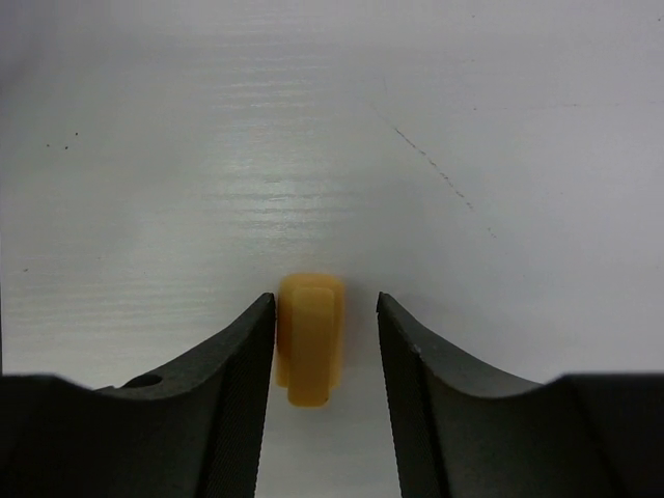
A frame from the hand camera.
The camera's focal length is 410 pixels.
The actual distance between the surface at x=590, y=224 and the surface at x=102, y=140 is close to 0.197 m.
The scene depth at the surface at x=332, y=93 is 0.160 m.
Looking through the camera, the surface at x=42, y=277 is about 0.147 m away.
The actual distance between the surface at x=615, y=367 and the surface at x=585, y=31 is close to 0.142 m.
The surface at x=332, y=93 and the surface at x=31, y=204 are 0.120 m apart.
Of the surface at x=585, y=31 and the surface at x=31, y=204, the one with the larger depth is the surface at x=585, y=31.
